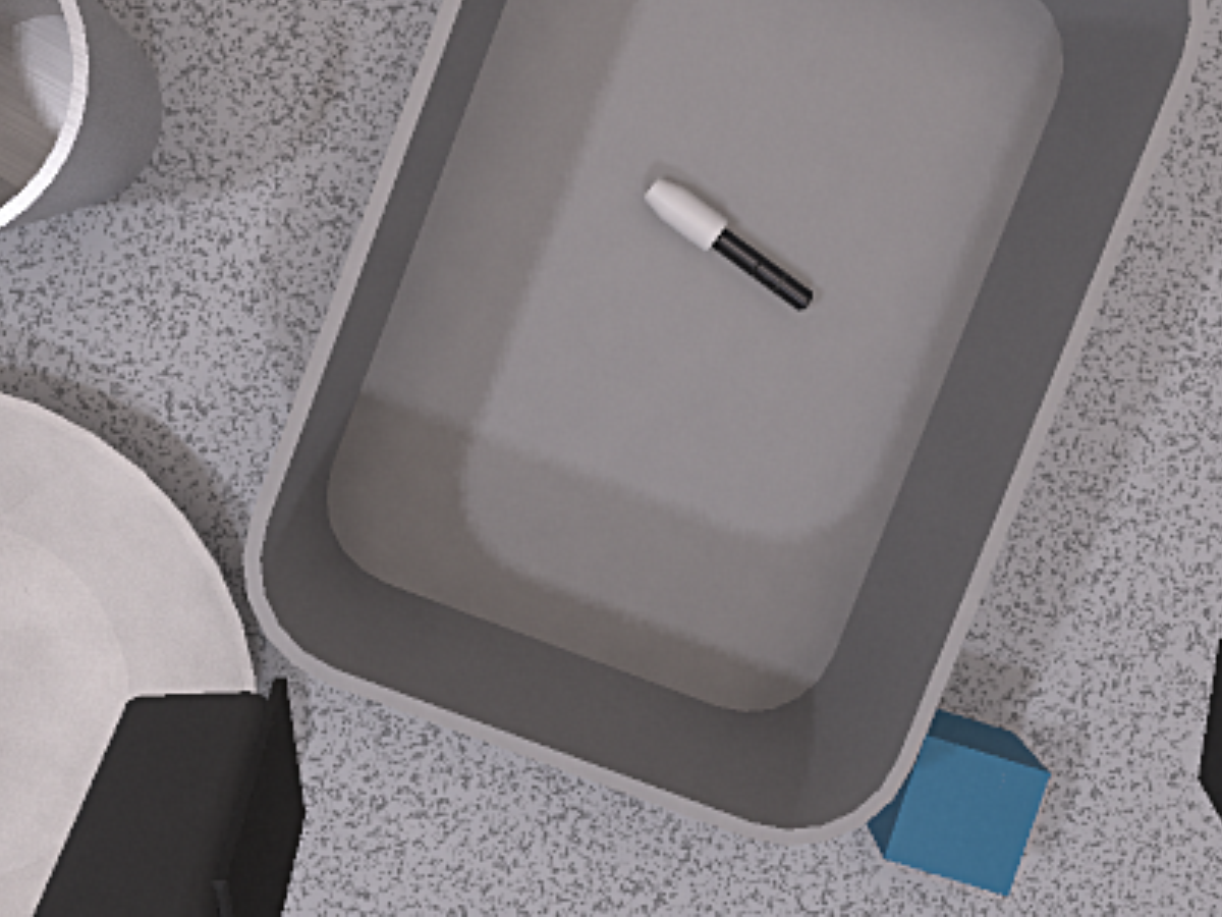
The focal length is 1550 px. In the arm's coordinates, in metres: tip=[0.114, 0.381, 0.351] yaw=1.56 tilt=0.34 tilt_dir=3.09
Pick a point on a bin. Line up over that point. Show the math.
Bin: at (640, 401)
Spot straight below the gripper: (628, 381)
Error right in the image ≈ 0.003 m
Error up in the image ≈ -0.005 m
Image right, in the arm's axes = (cos(yaw), sin(yaw)) = (cos(1.56), sin(1.56)) = (0.011, 1.000)
Image up, in the arm's axes = (-sin(yaw), cos(yaw)) = (-1.000, 0.011)
Move = error right · image right + error up · image up = 0.003 · (0.011, 1.000) + (-0.005) · (-1.000, 0.011) = (0.005, 0.003) m
Goal = tip + move = (0.114, 0.381) + (0.005, 0.003) = (0.119, 0.384) m
Length of the move = √(0.005² + 0.003²) = 0.006 m
Lined up already (within 0.02 m)? 0.006 < 0.02, so yes
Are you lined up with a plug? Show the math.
Plug: at (713, 233)
Spot straight below the gripper: (628, 381)
Error right in the image ≈ 0.024 m
Error up in the image ≈ 0.038 m
Image right, in the arm's axes = (cos(yaw), sin(yaw)) = (cos(1.56), sin(1.56)) = (0.011, 1.000)
Image up, in the arm's axes = (-sin(yaw), cos(yaw)) = (-1.000, 0.011)
Move = error right · image right + error up · image up = 0.024 · (0.011, 1.000) + 0.038 · (-1.000, 0.011) = (-0.038, 0.024) m
Goal = tip + move = (0.114, 0.381) + (-0.038, 0.024) = (0.076, 0.405) m
Length of the move = √((-0.038)² + 0.024²) = 0.045 m
Lined up (within 0.02 m)? 0.045 ≥ 0.02, so no
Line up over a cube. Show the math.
Cube: at (963, 805)
Spot straight below the gripper: (628, 381)
Error right in the image ≈ 0.080 m
Error up in the image ≈ -0.108 m
Image right, in the arm's axes = (cos(yaw), sin(yaw)) = (cos(1.56), sin(1.56)) = (0.011, 1.000)
Image up, in the arm's axes = (-sin(yaw), cos(yaw)) = (-1.000, 0.011)
Move = error right · image right + error up · image up = 0.080 · (0.011, 1.000) + (-0.108) · (-1.000, 0.011) = (0.109, 0.079) m
Goal = tip + move = (0.114, 0.381) + (0.109, 0.079) = (0.223, 0.460) m
Length of the move = √(0.109² + 0.079²) = 0.135 m
Lined up already (within 0.02 m)? 0.135 ≥ 0.02, so no
